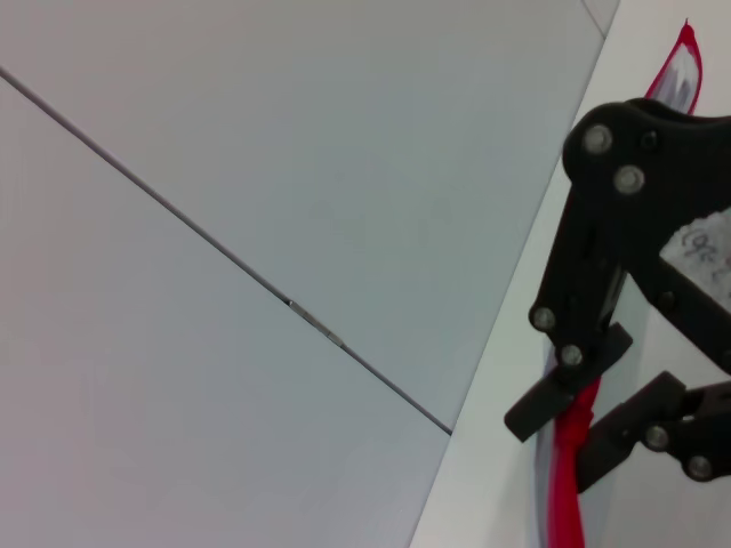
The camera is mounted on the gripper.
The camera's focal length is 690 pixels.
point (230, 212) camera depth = 14.9 inches
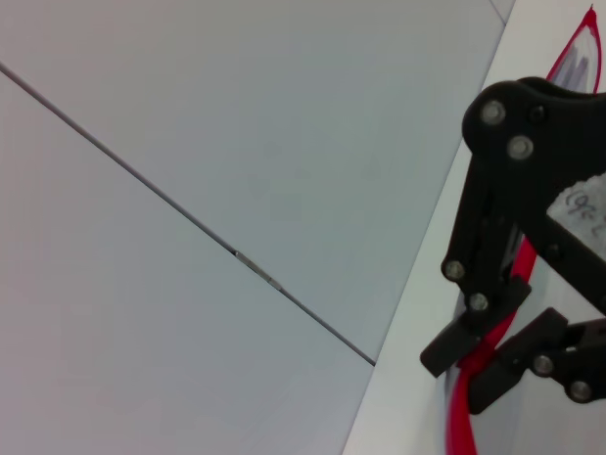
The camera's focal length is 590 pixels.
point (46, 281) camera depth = 12.7 inches
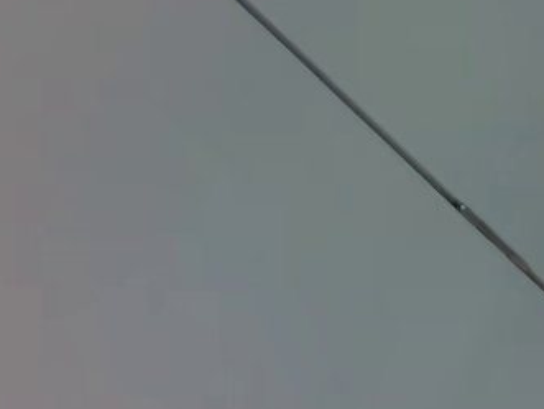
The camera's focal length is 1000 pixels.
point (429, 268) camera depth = 16.2 inches
